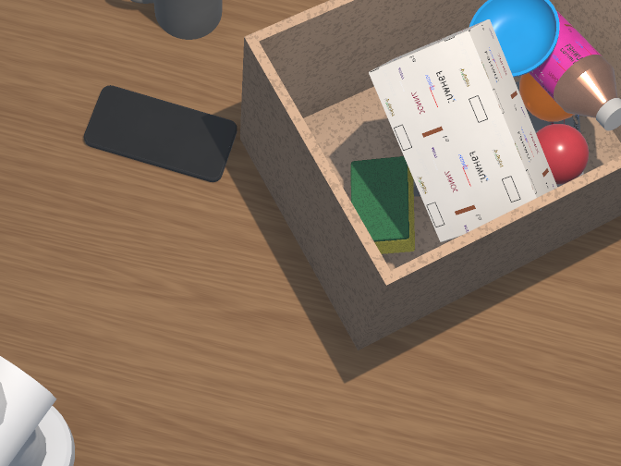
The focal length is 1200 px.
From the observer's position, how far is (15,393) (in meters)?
0.94

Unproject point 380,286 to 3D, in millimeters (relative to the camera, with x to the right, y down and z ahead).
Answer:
(59, 45, 1017)

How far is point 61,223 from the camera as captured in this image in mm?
1228

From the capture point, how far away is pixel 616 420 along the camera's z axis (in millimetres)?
1199

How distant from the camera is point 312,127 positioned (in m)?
1.28

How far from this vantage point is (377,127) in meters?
1.29

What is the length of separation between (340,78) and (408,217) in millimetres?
168

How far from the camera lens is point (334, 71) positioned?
1214 millimetres

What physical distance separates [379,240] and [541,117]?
0.730ft

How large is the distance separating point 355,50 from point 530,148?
0.23 meters

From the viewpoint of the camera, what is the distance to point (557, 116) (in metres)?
1.23

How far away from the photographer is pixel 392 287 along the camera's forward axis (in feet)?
3.33

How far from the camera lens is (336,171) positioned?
49.86 inches

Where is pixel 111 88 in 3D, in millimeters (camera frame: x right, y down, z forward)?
(-211, -153, 1275)

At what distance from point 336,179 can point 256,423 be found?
0.930ft

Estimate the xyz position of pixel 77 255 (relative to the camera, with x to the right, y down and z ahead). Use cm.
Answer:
(-23.6, 2.3, 121.8)
